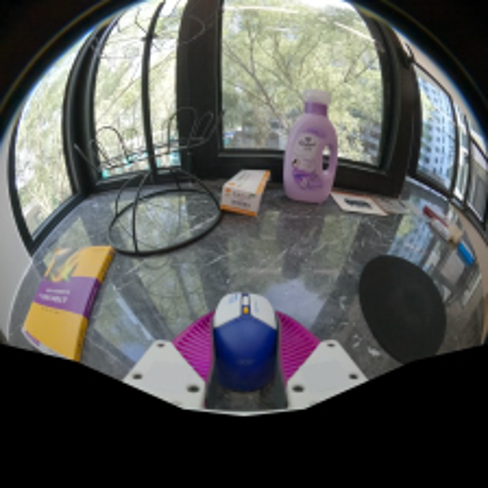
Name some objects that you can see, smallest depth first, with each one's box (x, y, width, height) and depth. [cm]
white and orange box: [220, 170, 50, 46]; 34.9 cm
purple detergent bottle: [283, 89, 55, 114]; 39.3 cm
white card: [331, 192, 57, 24]; 43.9 cm
black wire rack: [74, 107, 148, 150]; 48.3 cm

